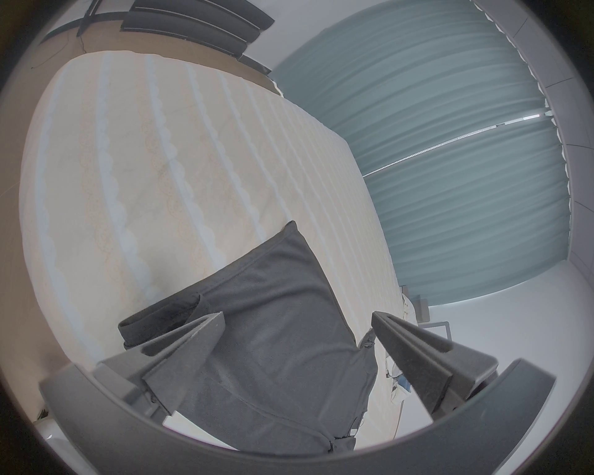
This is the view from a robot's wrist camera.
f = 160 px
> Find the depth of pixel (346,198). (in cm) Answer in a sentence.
From where the picture was taken, pixel (346,198) is about 60.7 cm away.
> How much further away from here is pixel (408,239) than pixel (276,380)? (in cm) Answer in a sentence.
Behind pixel (276,380), at a greater camera distance, sits pixel (408,239), by 126.2 cm.
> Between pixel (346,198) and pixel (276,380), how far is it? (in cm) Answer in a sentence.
A string stretched from pixel (276,380) to pixel (346,198) would measure 60.0 cm.
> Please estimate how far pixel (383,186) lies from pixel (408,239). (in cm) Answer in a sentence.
Pixel (408,239) lies at a distance from pixel (383,186) of about 59.0 cm.
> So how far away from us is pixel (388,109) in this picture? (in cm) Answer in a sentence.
In this image, the depth of pixel (388,109) is roughly 107.3 cm.
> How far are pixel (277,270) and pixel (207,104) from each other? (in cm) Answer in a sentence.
The real-world distance between pixel (277,270) and pixel (207,104) is approximately 30.3 cm.
